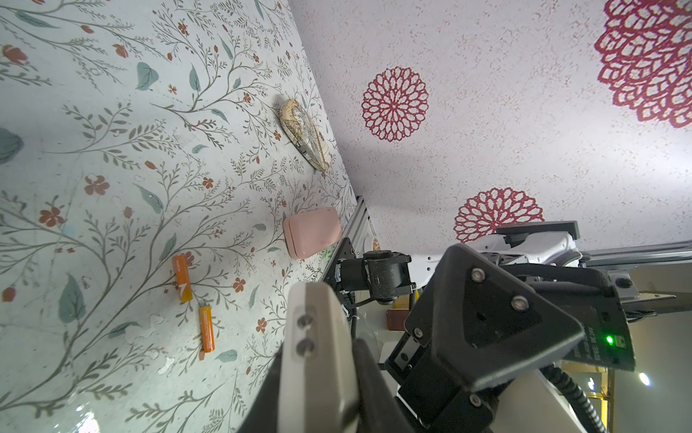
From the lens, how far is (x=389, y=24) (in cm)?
56.9

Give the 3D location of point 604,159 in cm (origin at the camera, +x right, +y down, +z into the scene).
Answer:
(62.5, -11.4, 54.1)

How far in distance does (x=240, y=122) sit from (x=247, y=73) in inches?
3.60

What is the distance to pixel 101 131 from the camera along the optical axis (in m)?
0.209

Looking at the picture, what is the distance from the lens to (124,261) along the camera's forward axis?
0.677 ft

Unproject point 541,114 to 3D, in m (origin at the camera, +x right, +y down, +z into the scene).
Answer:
(0.489, -0.210, 0.544)

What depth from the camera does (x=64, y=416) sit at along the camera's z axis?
16.1cm

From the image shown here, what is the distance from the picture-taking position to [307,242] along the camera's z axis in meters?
0.401

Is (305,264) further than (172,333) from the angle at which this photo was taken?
Yes

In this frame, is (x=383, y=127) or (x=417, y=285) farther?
(x=383, y=127)

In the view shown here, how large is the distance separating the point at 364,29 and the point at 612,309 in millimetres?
650

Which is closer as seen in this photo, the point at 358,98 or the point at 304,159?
the point at 304,159

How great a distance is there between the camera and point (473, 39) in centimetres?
52.9

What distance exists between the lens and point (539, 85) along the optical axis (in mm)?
524

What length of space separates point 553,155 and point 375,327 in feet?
1.938

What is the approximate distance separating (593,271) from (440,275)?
155 millimetres

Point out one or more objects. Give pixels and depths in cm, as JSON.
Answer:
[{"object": "batteries", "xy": [182, 278], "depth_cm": 23.9}]

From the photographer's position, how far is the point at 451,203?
70.0 cm
